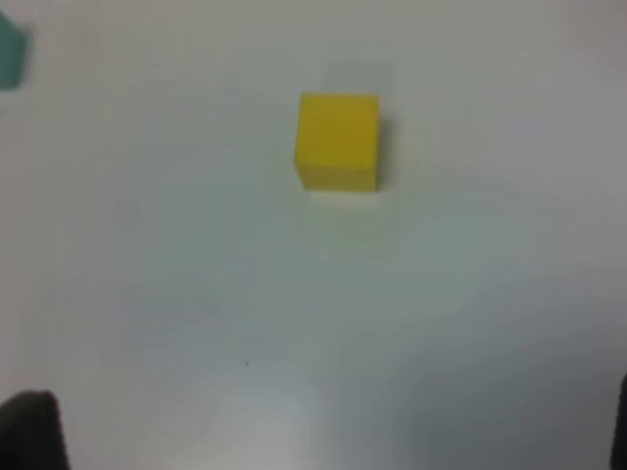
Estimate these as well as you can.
**what depth is the spot at pixel x=334, y=285 at**
Roughly 13.4 in.

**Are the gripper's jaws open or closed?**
Open

**Estimate the real-world distance between the yellow cube at x=338, y=140 and the spot at pixel x=152, y=90.**
Roughly 5.0 in.

**What's the camera depth reading for the yellow cube at x=338, y=140?**
Roughly 13.0 in.

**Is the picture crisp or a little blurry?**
A little blurry

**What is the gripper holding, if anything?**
Nothing

